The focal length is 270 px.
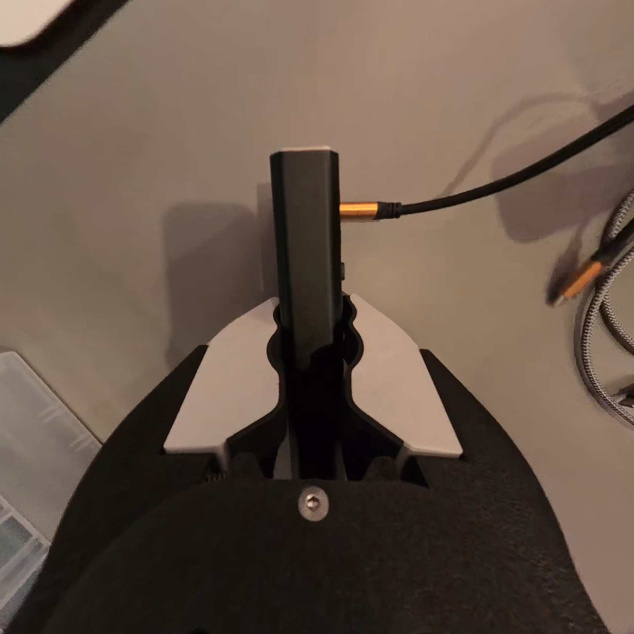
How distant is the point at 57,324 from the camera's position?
0.15m

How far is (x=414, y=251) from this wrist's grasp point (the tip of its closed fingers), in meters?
0.06

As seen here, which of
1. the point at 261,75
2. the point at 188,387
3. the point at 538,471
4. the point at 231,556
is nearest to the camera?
the point at 231,556

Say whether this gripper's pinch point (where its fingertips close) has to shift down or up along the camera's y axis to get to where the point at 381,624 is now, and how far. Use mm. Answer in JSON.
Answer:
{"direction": "down", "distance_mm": 51}

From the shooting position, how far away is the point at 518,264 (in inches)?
5.85

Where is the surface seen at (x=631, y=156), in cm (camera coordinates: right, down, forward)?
(16.4, -8.4, 13.8)

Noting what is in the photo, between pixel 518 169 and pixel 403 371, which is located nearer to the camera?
pixel 403 371

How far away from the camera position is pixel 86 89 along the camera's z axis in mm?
126

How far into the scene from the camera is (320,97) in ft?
0.42

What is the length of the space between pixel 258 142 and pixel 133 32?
71 millimetres

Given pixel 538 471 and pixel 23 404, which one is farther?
pixel 538 471

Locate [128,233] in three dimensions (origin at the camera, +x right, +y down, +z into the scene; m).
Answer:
(-0.099, -0.044, 0.140)

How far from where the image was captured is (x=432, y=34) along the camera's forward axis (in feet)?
0.41

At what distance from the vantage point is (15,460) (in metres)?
0.12

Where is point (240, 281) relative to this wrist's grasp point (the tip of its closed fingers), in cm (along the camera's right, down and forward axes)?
(-4.1, -1.1, 0.2)

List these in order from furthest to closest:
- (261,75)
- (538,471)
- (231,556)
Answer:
(538,471) > (261,75) > (231,556)

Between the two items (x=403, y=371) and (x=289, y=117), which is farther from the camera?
(x=289, y=117)

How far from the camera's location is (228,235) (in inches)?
5.56

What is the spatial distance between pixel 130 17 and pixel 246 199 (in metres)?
0.09

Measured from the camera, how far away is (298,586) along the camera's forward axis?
0.131ft

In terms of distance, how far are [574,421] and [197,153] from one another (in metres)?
0.27

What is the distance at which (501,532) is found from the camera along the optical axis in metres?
0.05

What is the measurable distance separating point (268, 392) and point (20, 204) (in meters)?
0.17

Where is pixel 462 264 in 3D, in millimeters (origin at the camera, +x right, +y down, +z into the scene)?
(81, -29, 148)

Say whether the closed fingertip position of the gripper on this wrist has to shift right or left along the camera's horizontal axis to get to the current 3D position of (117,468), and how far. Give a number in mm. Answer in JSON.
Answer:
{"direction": "left", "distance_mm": 42}

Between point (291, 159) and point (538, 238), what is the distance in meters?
0.14

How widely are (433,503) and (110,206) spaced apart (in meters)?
0.18
